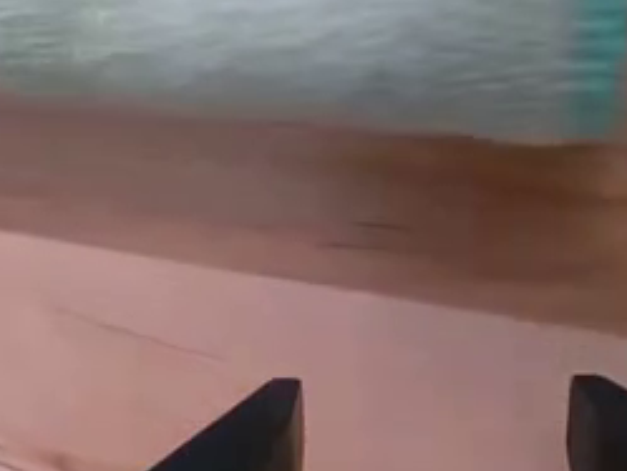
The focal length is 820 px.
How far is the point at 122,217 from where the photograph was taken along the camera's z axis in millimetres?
140

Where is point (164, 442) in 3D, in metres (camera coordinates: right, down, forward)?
(-0.027, 0.038, 0.153)

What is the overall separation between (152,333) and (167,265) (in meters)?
0.014

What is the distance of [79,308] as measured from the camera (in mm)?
150

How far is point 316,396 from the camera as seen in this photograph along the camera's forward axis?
0.137 meters

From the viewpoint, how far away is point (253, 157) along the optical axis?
5.01 inches

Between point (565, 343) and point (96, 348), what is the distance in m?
0.083

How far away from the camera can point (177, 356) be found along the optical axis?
0.145m

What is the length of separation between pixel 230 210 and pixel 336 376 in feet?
0.105

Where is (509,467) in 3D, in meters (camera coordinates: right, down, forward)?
(0.031, 0.037, 0.128)

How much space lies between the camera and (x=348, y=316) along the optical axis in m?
0.130

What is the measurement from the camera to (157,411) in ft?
0.494

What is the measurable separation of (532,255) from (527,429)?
29 mm

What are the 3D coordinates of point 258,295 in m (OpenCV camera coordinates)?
(-0.009, 0.010, 0.135)

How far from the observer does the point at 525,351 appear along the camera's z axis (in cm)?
12.0

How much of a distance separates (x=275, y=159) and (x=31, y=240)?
51 millimetres

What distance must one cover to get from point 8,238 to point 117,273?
22mm

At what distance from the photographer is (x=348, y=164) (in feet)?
0.400
